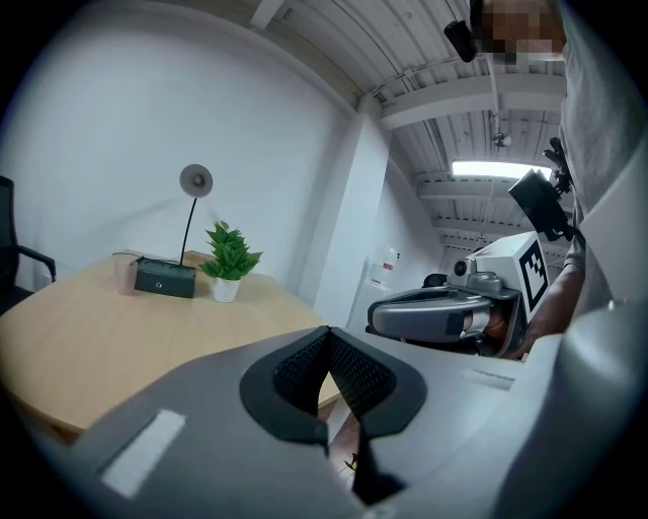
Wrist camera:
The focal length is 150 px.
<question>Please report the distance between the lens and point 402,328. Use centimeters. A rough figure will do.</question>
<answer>12 cm</answer>
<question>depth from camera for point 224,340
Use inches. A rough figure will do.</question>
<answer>12 in</answer>
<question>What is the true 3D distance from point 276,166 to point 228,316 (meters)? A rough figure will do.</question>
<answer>1.02 m</answer>
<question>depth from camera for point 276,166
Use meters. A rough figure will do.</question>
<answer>0.99 m</answer>
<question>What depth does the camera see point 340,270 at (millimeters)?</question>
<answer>1245 mm</answer>
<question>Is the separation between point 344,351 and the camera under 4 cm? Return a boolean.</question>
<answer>False</answer>
